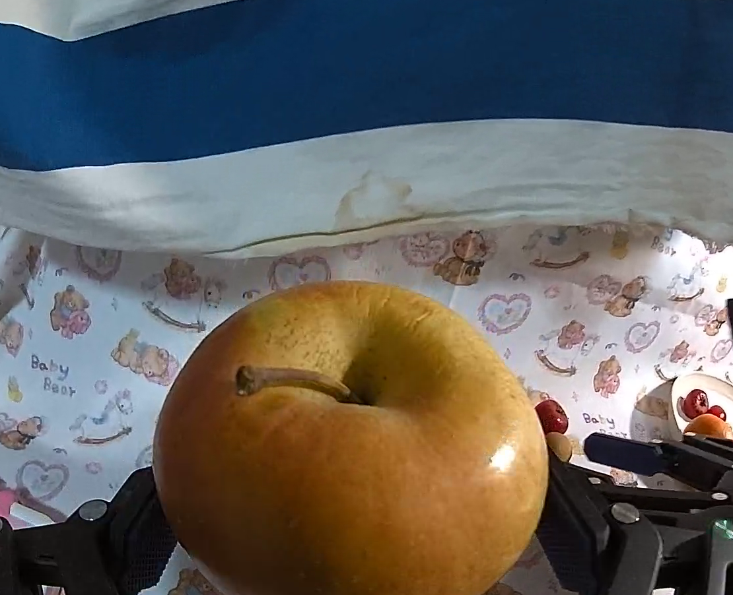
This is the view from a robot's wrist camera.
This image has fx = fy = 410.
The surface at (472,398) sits 7.3cm from the camera.
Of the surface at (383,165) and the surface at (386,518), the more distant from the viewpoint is the surface at (383,165).
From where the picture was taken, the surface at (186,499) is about 6.4cm away.
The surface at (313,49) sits 13.0cm from the camera.
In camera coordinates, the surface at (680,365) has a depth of 28.5cm.
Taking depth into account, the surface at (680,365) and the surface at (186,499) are 39.1cm apart.
